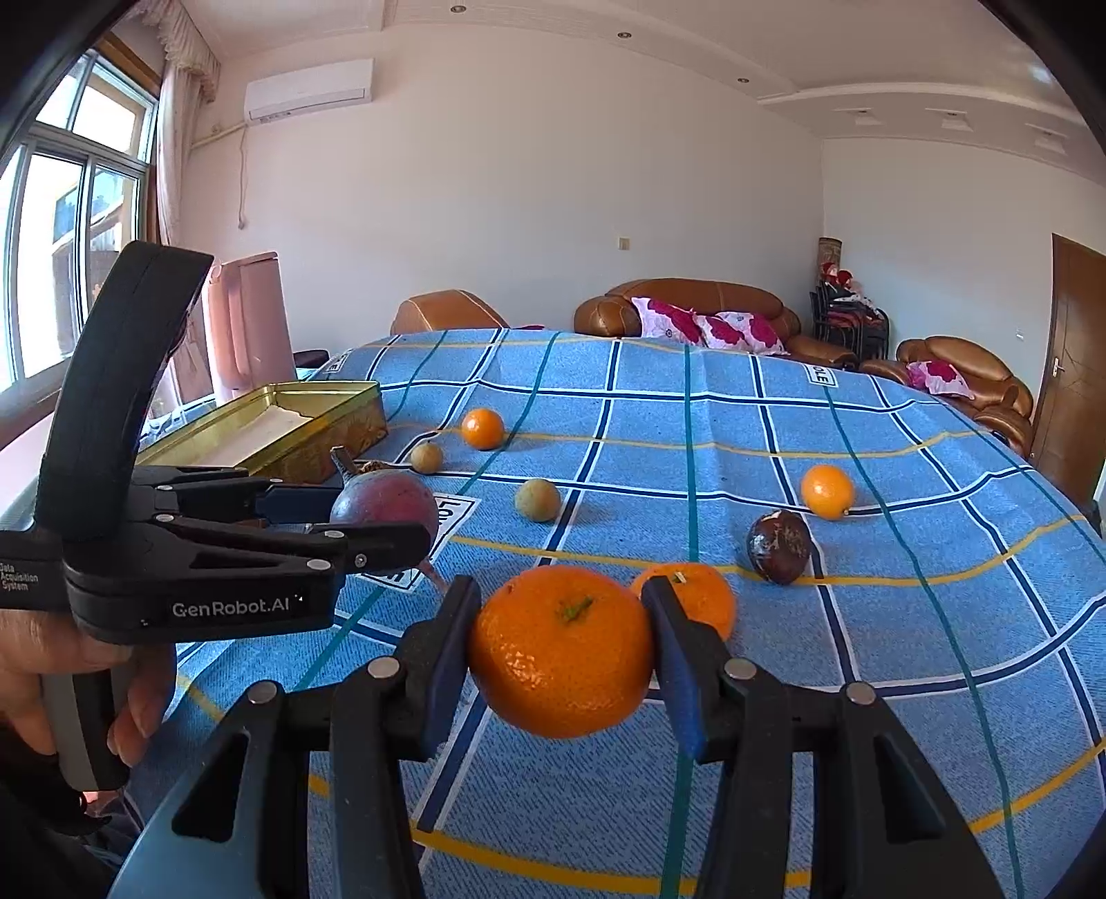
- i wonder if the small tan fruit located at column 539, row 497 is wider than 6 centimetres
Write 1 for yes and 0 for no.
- 0
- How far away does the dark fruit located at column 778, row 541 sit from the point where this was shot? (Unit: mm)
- About 192 millimetres
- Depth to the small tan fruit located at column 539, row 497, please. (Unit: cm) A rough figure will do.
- About 25 centimetres
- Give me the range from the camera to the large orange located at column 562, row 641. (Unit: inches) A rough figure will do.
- About 3 inches
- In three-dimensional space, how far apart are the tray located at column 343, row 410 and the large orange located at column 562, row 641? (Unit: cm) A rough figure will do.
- About 31 centimetres
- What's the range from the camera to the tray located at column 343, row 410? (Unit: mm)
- About 325 millimetres
